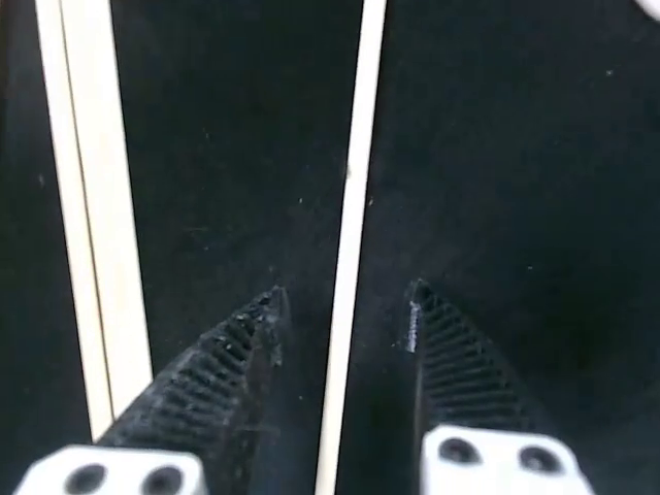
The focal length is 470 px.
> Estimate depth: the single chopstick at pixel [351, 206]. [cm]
The single chopstick at pixel [351, 206] sits about 14.6 cm away.
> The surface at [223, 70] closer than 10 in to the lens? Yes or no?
Yes.
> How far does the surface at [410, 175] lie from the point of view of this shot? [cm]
The camera is 14.4 cm from the surface at [410, 175].
